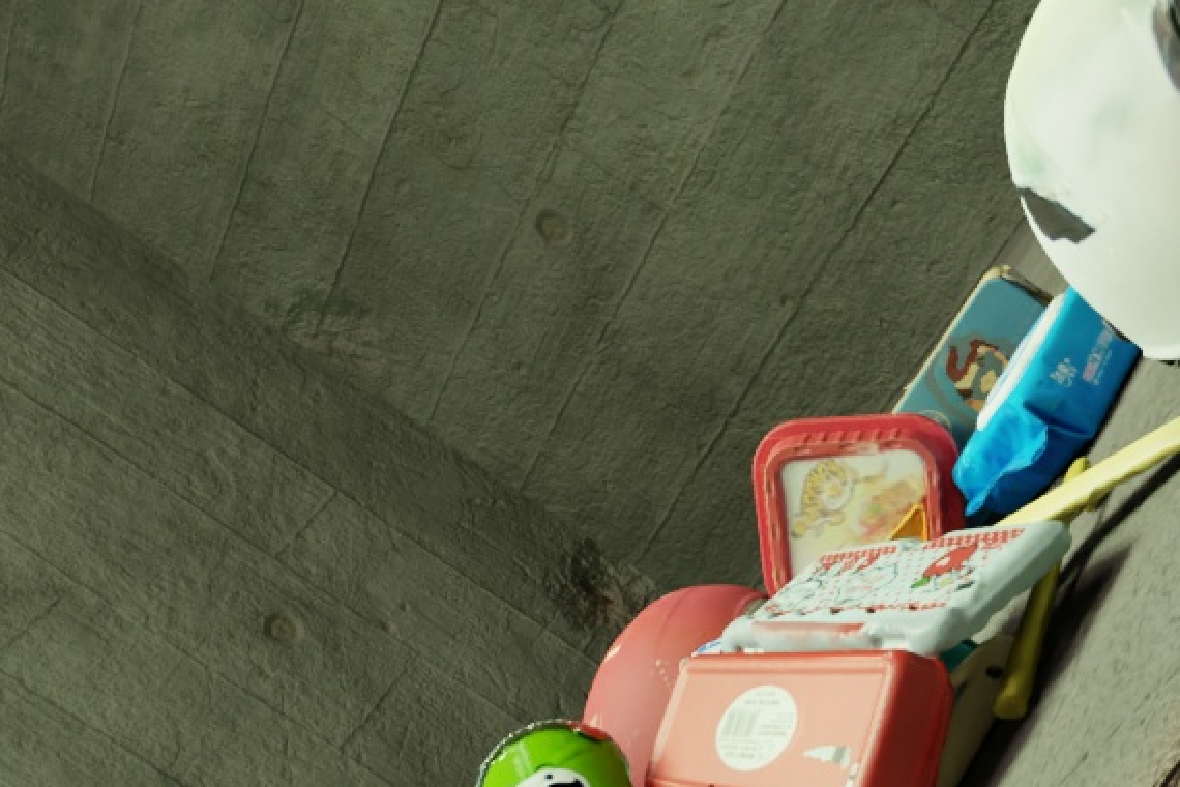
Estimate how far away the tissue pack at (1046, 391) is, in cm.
102.9
